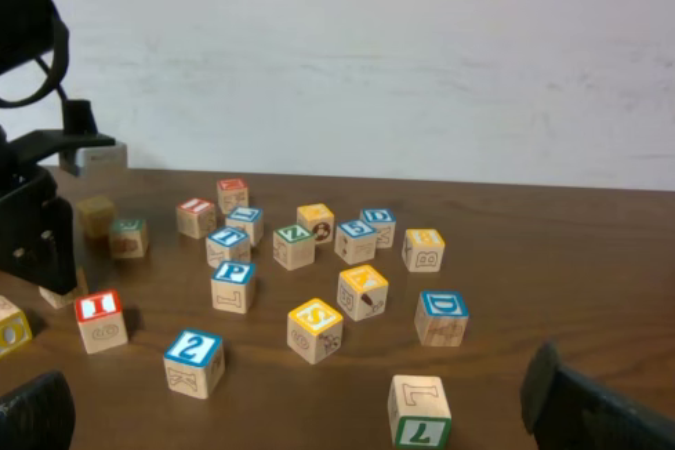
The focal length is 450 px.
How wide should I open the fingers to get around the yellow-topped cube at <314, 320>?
around 0.041 meters
